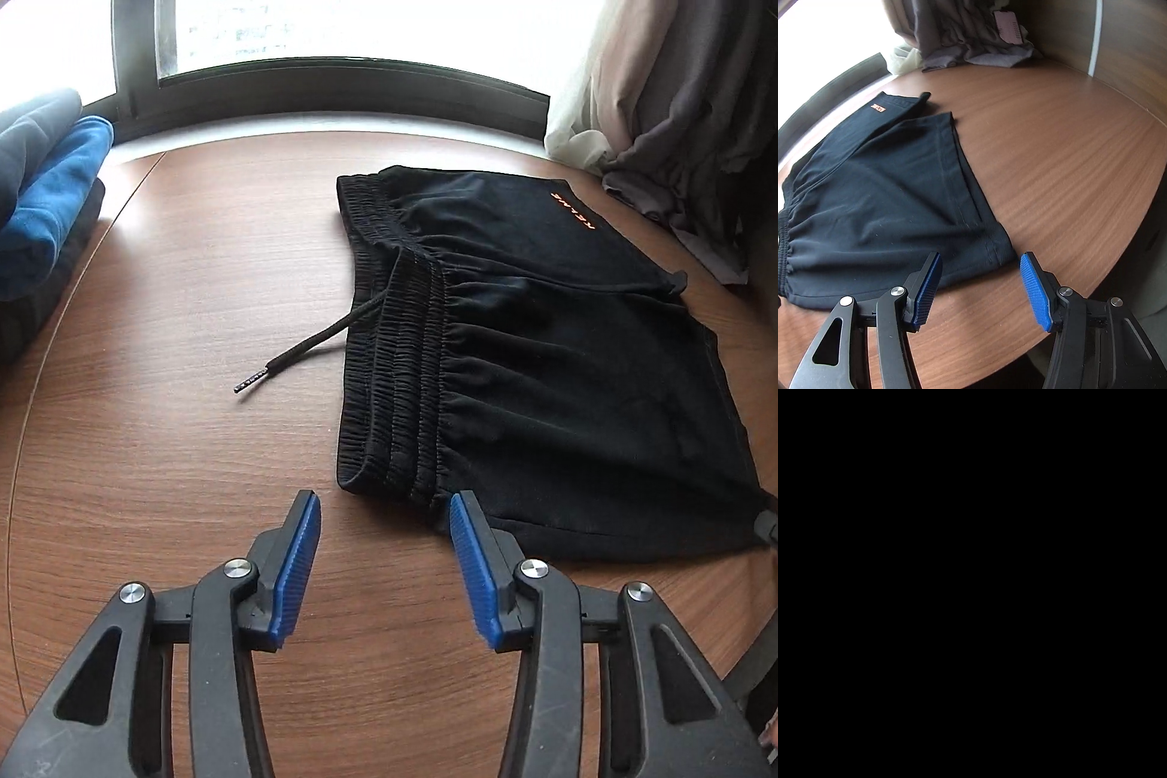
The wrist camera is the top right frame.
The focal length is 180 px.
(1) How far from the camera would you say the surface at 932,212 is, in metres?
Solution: 0.16
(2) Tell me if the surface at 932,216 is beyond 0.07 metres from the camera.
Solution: yes
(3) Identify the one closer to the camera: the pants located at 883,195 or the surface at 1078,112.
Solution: pants located at 883,195
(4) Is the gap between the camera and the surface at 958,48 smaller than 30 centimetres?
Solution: no
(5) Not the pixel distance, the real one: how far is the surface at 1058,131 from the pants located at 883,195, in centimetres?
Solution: 23
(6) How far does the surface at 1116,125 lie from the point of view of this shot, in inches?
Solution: 8
